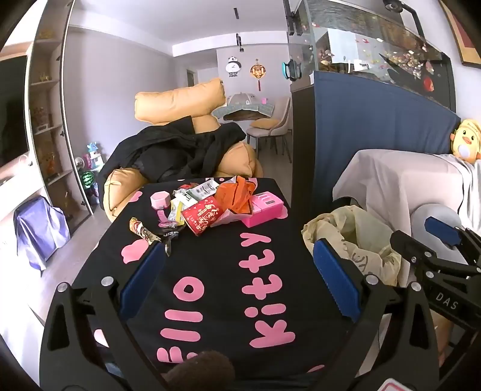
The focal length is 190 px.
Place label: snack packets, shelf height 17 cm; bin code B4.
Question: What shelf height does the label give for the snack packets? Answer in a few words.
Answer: 17 cm

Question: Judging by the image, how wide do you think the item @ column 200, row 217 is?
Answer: ~6.0cm.

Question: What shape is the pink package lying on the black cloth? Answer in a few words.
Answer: Roughly rectangular, like a box

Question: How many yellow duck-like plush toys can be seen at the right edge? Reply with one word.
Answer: One

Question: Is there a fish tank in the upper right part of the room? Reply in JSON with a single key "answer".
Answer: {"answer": "yes"}

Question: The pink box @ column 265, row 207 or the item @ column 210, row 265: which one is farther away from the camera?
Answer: The pink box.

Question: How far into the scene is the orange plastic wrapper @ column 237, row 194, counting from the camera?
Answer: ~46.1cm.

